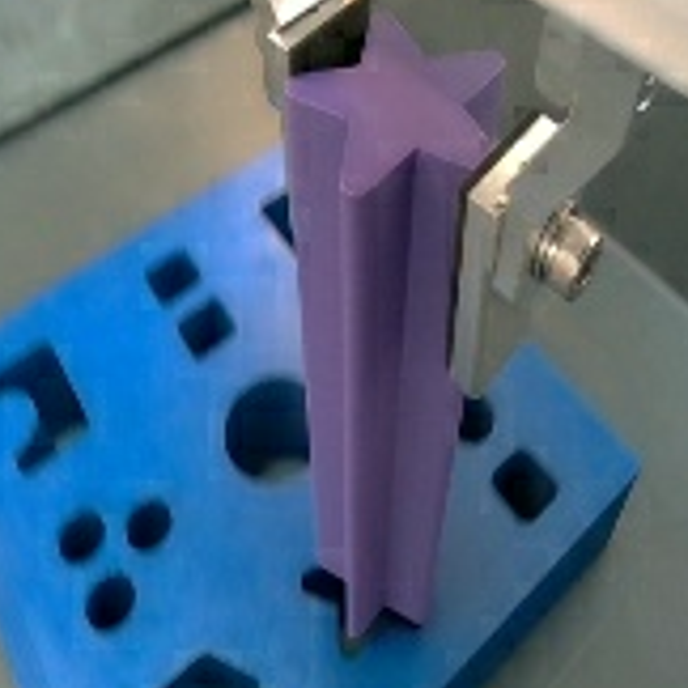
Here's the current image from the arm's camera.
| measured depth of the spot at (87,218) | 0.426m |
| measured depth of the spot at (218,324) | 0.326m |
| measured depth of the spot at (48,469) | 0.274m |
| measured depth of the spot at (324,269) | 0.144m |
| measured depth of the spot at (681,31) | 0.077m |
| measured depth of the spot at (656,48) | 0.079m |
